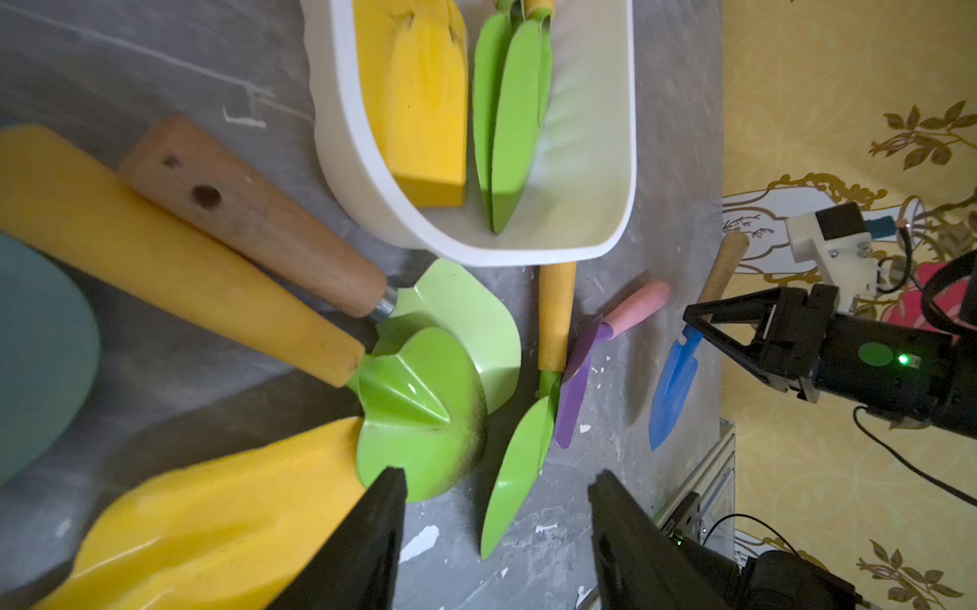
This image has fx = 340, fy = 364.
Operator: Is the white storage box near (x=571, y=214) on the gripper's line, within 0.036 metres?
Robot: No
Operator: Euclidean distance, fingertips → the blue shovel near (x=680, y=369), in metres? A rough figure will do. Tell me briefly.
Robot: Roughly 0.31 metres.
Operator: My fingers vs the purple shovel near (x=649, y=299): how far apart, left to right, in metres? A rough figure will do. Tell me briefly.
Robot: Should be 0.15 metres to the right.
Operator: How much farther forward along the gripper's axis is the white storage box near (x=571, y=214) than the fingertips, in metres? A rough figure will do. Tell me briefly.
Robot: About 0.14 metres along the axis.
